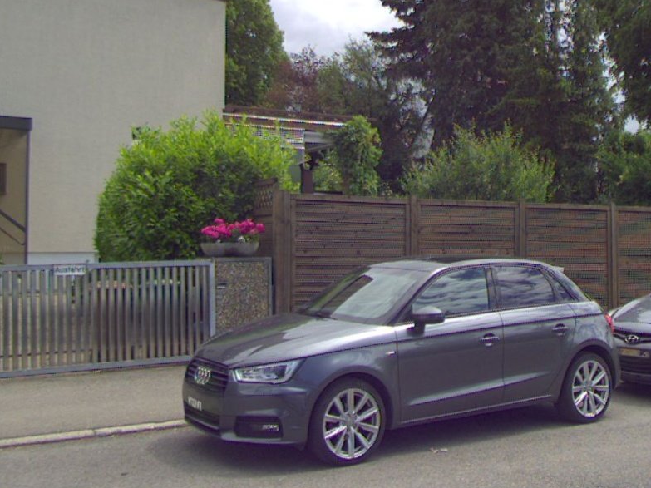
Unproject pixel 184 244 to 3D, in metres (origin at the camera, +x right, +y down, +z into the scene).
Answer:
(-1.85, -0.01, 11.05)

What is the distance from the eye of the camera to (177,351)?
9.65 metres

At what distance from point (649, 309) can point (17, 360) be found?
21.5ft

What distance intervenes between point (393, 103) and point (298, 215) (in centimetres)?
3147

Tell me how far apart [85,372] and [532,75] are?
26.0 metres

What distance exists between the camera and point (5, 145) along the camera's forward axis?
16711 mm

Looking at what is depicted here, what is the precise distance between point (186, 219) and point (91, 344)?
235cm

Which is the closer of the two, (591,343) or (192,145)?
(591,343)

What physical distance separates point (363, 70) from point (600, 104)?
10.9 m

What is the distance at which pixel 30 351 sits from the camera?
889 cm

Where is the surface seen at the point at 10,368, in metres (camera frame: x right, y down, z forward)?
(-3.25, 1.24, 8.84)

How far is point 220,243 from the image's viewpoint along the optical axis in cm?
1006

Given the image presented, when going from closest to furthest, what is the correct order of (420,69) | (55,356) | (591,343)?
(591,343), (55,356), (420,69)

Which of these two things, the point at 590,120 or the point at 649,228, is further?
the point at 590,120

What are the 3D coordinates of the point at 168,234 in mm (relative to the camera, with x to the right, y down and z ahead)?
(-2044, -119, 10970)

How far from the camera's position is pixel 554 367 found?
6.95 meters

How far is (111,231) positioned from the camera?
1123 cm

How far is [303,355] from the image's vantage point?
19.1ft

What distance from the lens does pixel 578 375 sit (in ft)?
23.3

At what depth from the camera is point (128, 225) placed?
10.8 meters

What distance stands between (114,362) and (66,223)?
853 cm

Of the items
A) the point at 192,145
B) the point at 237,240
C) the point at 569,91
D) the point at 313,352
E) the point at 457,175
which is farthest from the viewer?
the point at 569,91

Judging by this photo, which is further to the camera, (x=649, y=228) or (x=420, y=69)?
(x=420, y=69)
